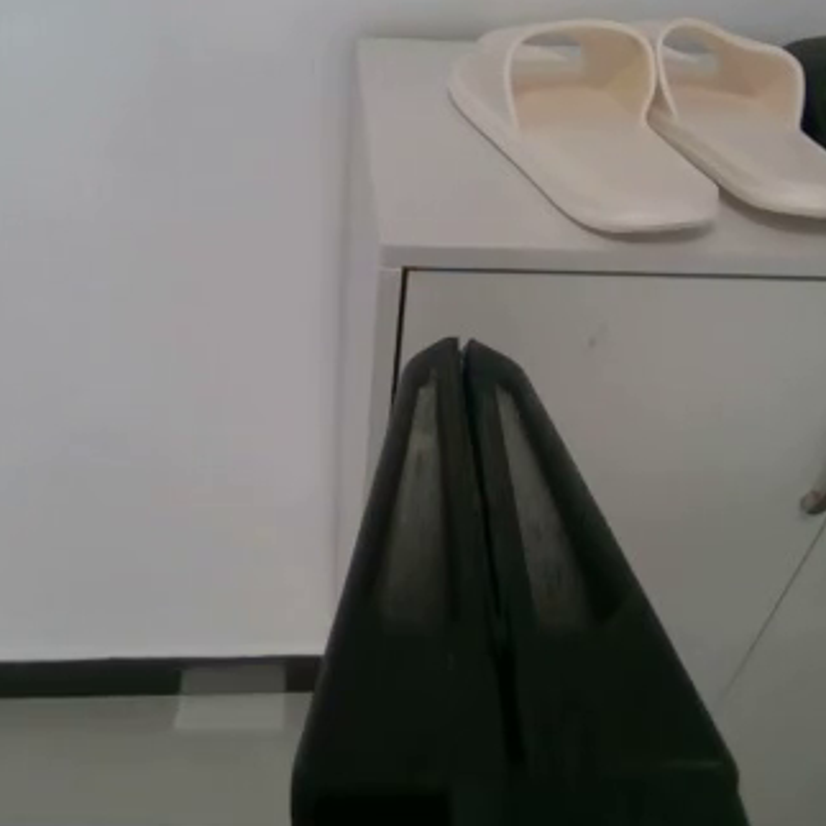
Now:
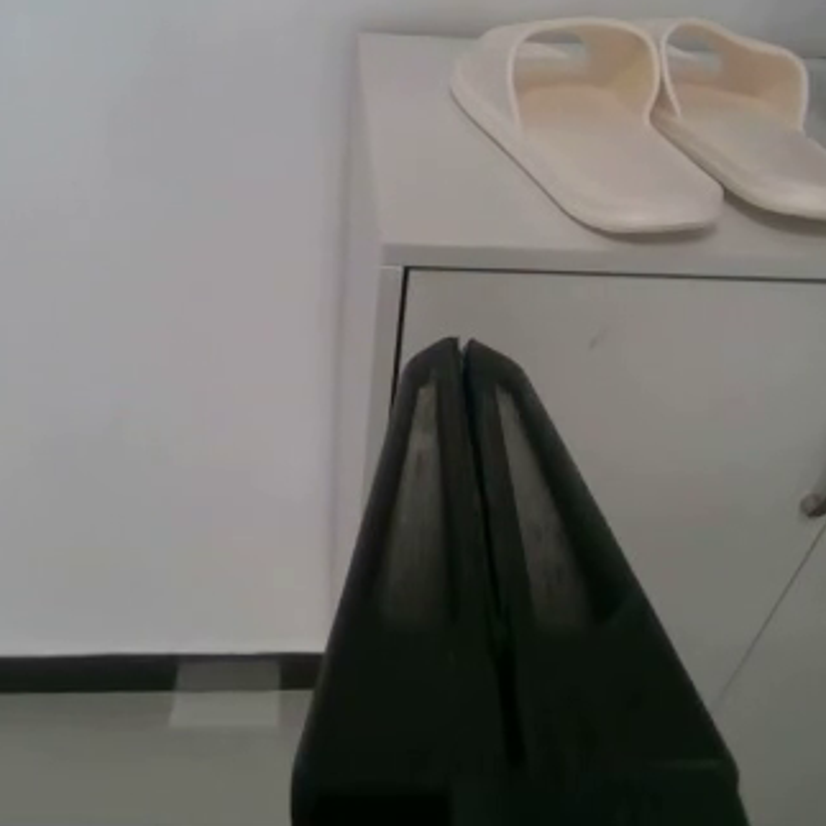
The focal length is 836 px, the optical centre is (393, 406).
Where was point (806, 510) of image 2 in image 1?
[806, 507]
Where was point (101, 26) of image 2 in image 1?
[101, 33]
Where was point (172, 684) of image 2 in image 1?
[177, 687]
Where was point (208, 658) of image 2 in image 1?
[213, 661]
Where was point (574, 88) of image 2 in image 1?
[571, 90]
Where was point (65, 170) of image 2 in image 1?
[67, 175]
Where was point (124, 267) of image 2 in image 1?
[126, 271]
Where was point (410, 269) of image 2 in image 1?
[409, 270]
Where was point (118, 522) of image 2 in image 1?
[122, 526]
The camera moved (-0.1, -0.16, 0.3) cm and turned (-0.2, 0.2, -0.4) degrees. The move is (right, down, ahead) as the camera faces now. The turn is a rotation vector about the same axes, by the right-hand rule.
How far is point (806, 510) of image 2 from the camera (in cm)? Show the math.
Same point in image 1: (806, 507)
Lens distortion: small
Without the rotation = (806, 507) rotated by (0.2, -0.2, 0.4) degrees = (802, 507)
Disparity in x = 802 - 806 = -4 px, too small to triangulate
Depth by eye: about 45.2 cm
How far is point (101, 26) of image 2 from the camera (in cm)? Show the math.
Same point in image 1: (101, 33)
Lens distortion: small
Without the rotation = (101, 33) rotated by (0.2, -0.2, 0.4) degrees = (100, 27)
Disparity in x = 100 - 101 = -1 px, too small to triangulate
Depth by eye: about 54.7 cm
